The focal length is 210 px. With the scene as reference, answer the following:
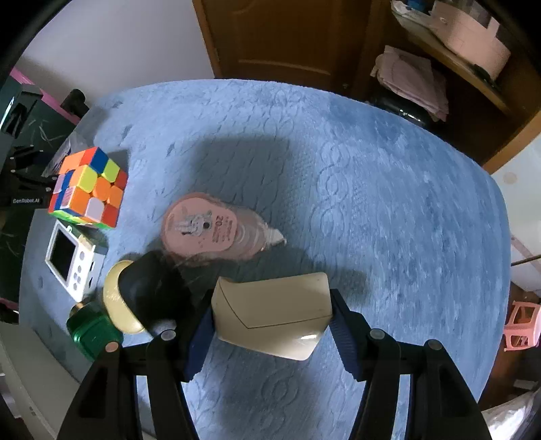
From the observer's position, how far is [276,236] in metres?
0.124

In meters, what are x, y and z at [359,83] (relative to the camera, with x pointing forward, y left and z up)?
(0.759, -0.429, 0.772)

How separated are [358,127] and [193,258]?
6.57 inches

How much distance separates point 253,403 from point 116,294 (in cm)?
12.1

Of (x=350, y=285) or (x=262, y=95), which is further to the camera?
(x=262, y=95)

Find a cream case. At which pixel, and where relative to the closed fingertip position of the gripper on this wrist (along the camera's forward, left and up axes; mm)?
(274,314), offset (-34, 1, 0)

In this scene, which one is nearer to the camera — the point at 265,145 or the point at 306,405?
the point at 306,405

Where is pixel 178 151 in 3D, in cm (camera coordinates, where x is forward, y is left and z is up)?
(15.6, 8.3, 7.6)

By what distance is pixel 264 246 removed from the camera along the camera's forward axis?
0.121 meters

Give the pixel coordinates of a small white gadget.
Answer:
(69, 260)

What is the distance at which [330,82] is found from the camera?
86.0cm

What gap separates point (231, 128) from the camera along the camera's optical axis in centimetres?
15.8

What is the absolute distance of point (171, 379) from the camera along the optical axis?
0.171 ft

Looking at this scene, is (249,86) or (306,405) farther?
(249,86)

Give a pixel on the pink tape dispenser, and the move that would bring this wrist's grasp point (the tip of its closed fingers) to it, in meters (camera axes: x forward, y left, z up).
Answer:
(210,226), offset (-0.008, 0.039, 0.044)

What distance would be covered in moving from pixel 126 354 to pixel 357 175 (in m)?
0.175

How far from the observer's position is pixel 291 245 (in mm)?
132

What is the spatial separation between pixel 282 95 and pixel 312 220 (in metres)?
0.130

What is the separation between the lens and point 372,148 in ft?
0.479

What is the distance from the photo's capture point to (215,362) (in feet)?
0.381

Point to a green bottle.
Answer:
[92,333]
